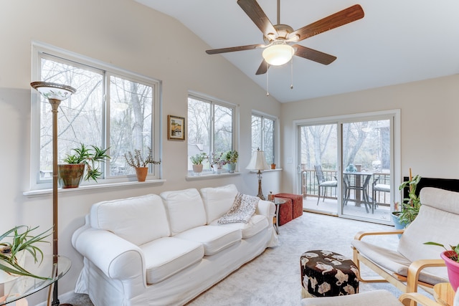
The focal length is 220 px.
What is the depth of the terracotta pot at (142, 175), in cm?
264.5
